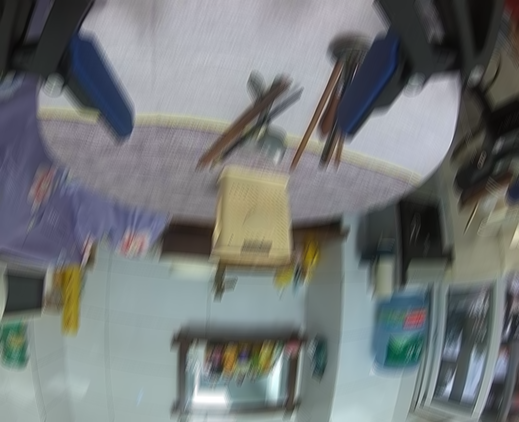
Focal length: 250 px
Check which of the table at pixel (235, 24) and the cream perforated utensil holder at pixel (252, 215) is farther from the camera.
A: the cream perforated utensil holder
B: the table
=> A
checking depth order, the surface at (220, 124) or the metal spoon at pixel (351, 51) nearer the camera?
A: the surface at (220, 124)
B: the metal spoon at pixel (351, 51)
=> B
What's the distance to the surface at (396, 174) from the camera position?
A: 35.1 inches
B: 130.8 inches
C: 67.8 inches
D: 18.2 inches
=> D
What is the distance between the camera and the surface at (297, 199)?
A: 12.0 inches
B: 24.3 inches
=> B
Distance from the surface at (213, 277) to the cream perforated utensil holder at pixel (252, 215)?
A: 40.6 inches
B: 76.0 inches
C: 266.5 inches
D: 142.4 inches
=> A
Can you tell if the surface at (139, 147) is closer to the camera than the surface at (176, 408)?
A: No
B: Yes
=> B
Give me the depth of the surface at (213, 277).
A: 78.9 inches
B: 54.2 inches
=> B
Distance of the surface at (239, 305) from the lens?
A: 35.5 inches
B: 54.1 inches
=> B
